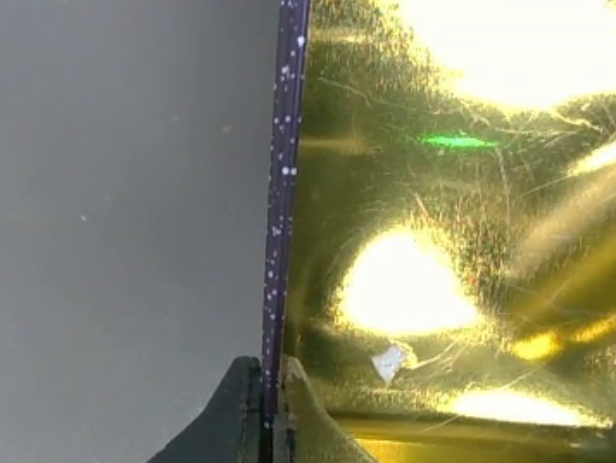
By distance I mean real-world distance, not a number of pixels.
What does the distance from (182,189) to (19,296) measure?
69mm

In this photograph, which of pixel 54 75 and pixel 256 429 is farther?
pixel 54 75

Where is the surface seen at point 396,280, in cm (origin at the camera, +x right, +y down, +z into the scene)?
(2.5, 1.4, 19.3)

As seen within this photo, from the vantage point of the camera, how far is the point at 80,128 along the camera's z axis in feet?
0.709

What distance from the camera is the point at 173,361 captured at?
22.1cm

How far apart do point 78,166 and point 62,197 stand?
0.038 feet

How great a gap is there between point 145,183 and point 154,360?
0.059m

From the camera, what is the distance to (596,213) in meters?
0.193

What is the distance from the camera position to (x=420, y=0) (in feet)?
0.591

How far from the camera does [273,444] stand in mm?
94

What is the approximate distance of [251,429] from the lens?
0.100 meters

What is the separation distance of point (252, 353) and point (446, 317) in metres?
0.063

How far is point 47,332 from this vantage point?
224 mm

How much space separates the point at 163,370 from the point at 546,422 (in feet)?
0.401

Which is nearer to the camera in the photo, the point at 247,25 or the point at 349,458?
the point at 349,458

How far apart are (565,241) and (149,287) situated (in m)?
0.128

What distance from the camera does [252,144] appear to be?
21.2cm

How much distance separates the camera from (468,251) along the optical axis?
0.633 ft

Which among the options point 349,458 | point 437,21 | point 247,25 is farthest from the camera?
point 247,25

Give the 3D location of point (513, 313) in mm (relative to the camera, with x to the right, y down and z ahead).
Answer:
(59, 24, 198)

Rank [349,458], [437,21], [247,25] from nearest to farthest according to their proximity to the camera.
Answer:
[349,458] < [437,21] < [247,25]

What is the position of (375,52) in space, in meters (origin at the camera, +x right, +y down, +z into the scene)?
(0.017, -0.046, 0.181)

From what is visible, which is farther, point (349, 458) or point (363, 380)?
point (363, 380)
